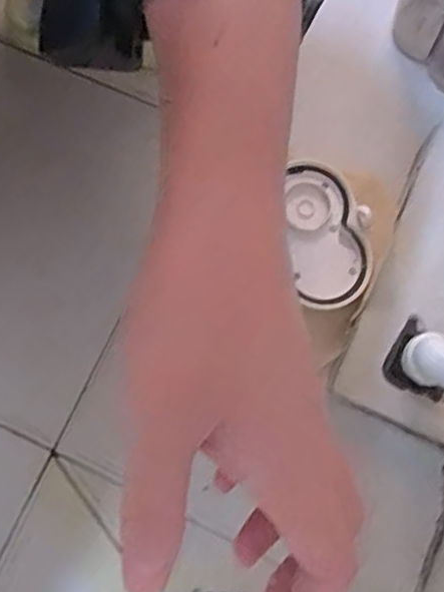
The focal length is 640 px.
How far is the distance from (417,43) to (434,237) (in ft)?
0.590

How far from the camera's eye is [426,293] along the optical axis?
50.2 cm

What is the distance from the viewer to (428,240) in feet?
1.661

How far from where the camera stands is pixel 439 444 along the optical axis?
0.505 metres

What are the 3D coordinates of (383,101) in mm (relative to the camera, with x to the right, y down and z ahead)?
(150, -181, 561)

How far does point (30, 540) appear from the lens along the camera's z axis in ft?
1.809

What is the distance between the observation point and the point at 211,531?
1.753 feet

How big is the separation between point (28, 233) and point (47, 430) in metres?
0.163

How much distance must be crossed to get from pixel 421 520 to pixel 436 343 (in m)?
0.181

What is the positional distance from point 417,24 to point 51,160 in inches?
13.48

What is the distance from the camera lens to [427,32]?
509mm

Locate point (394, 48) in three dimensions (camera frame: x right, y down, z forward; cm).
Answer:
(16.6, -23.9, 57.3)

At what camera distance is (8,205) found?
56.5cm

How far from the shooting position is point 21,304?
55.8 cm

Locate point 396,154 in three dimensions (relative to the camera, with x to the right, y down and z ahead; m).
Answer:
(0.153, -0.124, 0.534)

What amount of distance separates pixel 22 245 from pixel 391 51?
384mm

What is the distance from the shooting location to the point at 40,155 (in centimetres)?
55.6
